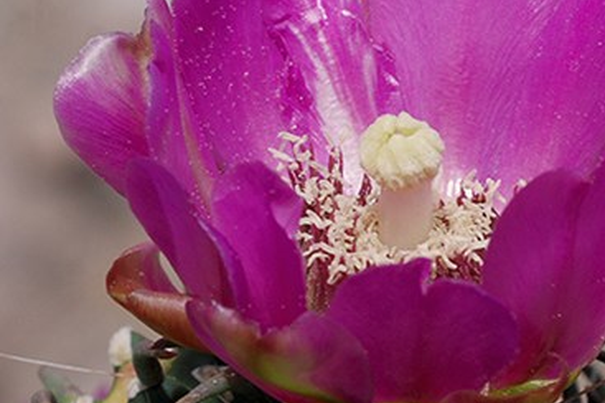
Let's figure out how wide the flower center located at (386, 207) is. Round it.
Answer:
0.02 meters
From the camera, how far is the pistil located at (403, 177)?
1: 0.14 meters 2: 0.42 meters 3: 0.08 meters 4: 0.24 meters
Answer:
4
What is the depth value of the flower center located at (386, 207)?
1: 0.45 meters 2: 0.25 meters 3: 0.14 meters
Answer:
2
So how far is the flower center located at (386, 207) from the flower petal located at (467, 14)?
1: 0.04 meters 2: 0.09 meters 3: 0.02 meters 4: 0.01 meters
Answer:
3
